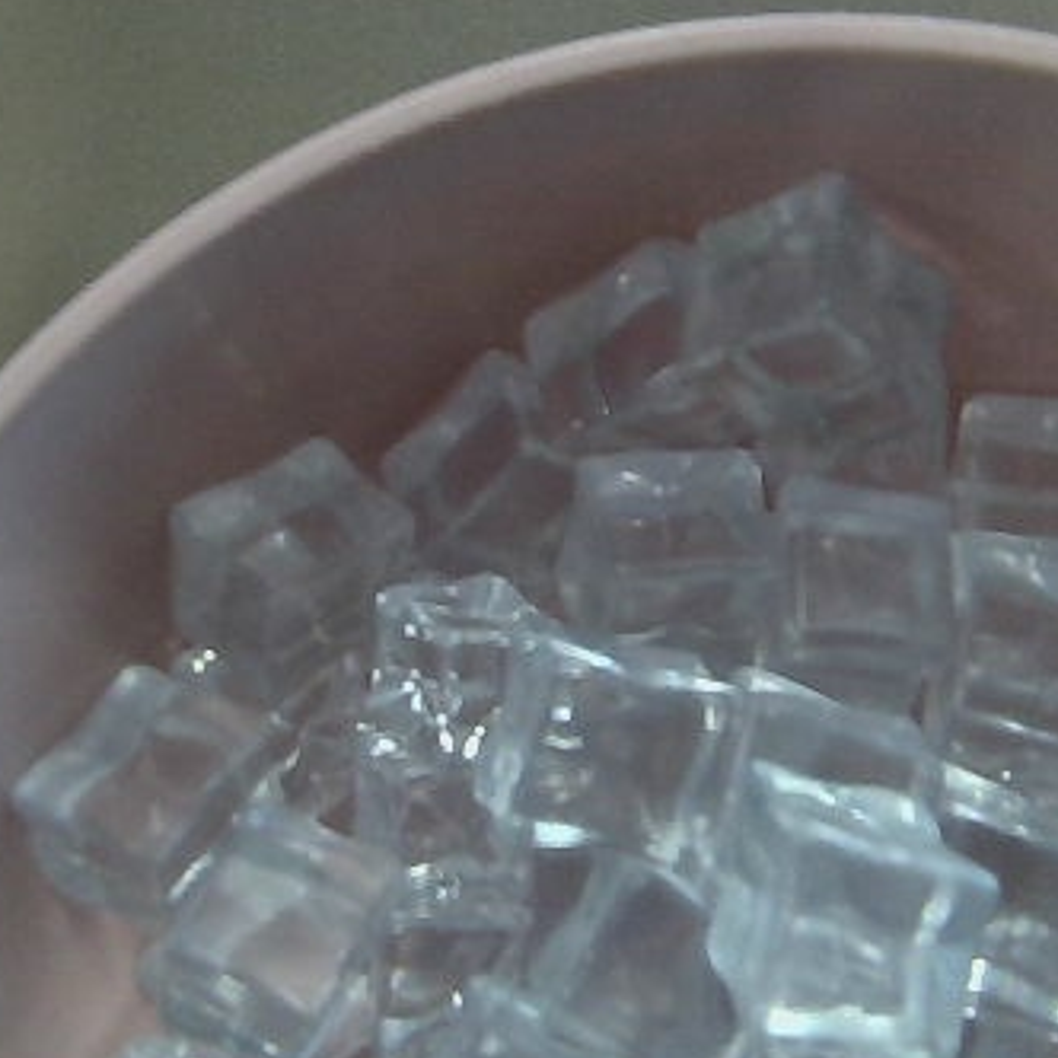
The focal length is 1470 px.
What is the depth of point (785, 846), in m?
0.16
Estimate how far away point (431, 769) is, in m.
0.17
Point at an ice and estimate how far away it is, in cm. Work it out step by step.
Position in the image: (132, 795)
Opposite edges: (58, 884), (213, 689)
Size in the image = √((213 − 58)² + (884 − 689)²) = 249 px
Actual size ≈ 2.9 cm
Distance from the camera = focal length × actual size ÷ size in the image = 1470 × 2.9 ÷ 249 = 17.1 cm
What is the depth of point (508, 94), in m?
0.13
